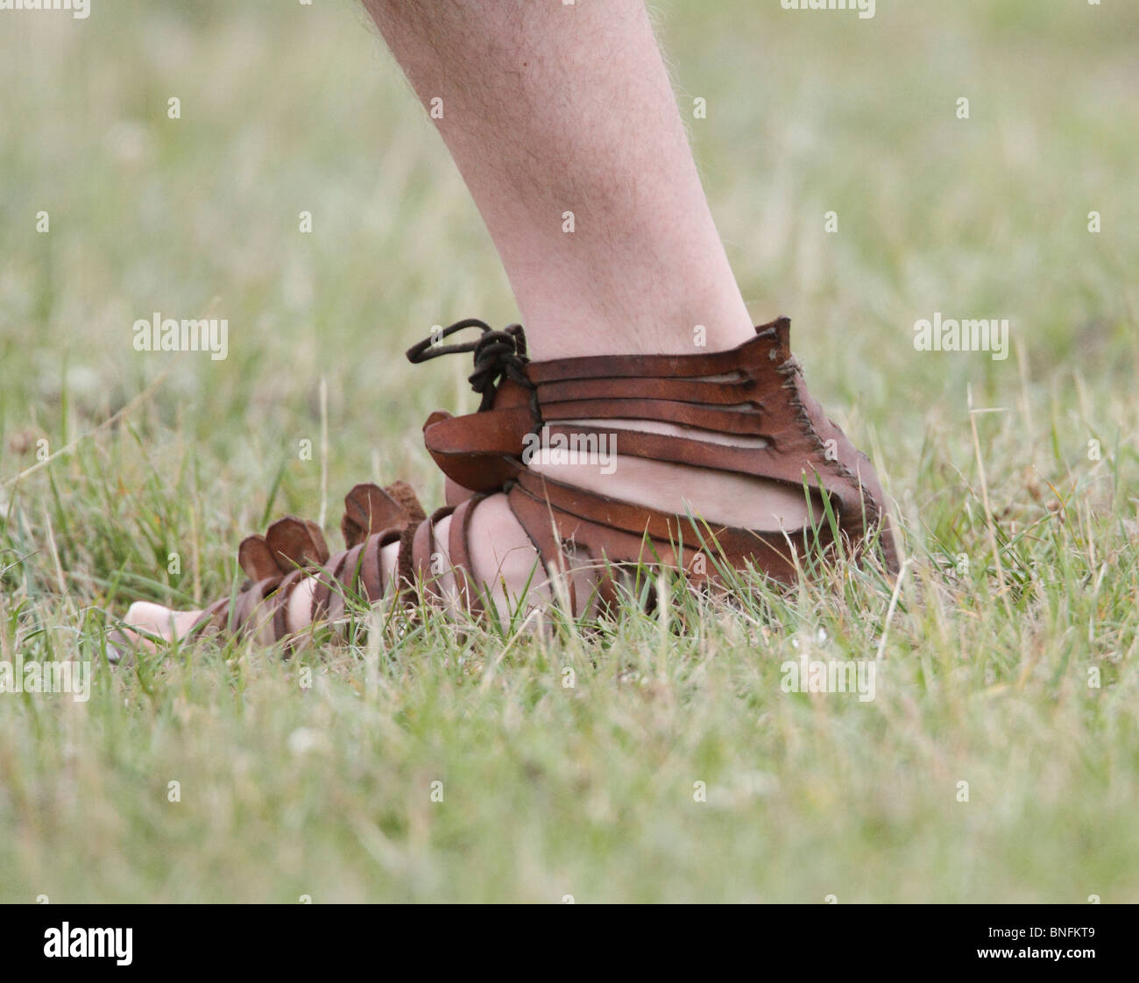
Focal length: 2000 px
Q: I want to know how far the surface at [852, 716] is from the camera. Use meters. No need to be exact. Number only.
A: 0.58
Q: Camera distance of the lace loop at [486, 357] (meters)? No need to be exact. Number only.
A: 0.72
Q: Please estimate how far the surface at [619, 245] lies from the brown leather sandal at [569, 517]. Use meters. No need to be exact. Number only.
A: 0.10
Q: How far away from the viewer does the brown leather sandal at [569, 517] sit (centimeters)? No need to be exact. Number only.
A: 68
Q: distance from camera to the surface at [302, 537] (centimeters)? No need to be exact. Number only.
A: 74
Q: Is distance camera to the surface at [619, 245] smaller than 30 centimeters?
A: nope
